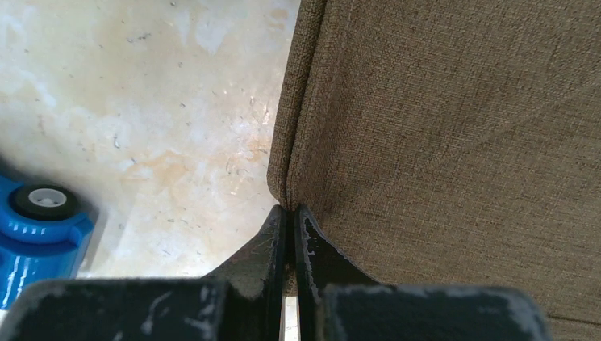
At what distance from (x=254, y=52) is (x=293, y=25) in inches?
0.80

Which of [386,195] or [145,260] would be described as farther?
[145,260]

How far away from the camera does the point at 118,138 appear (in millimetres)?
170

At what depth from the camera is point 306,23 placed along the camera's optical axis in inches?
5.16

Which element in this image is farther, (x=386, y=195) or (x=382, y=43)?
(x=386, y=195)

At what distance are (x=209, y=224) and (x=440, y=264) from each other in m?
0.117

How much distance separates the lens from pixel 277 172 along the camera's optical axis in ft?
0.489

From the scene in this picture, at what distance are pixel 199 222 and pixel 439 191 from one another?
11.8cm

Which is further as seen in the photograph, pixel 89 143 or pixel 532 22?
pixel 89 143

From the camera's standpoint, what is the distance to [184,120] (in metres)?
0.164

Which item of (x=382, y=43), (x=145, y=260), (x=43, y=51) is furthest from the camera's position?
(x=145, y=260)

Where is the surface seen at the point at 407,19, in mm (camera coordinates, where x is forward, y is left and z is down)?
(136, -42, -59)

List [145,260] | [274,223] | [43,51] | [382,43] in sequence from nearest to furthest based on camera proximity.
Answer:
[274,223], [382,43], [43,51], [145,260]

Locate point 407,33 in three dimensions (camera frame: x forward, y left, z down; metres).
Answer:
(0.137, -0.043, -0.055)

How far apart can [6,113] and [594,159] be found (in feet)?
0.900

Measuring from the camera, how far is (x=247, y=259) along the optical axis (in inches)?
3.45

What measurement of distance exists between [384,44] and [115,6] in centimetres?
11.7

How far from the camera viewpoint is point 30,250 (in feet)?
0.510

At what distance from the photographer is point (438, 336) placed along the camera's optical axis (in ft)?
0.101

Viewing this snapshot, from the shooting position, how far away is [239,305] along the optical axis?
0.136 ft

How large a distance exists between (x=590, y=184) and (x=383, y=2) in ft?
0.395

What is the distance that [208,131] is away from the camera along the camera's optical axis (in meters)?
0.165

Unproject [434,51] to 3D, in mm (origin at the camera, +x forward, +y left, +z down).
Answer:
(138, -54, -48)
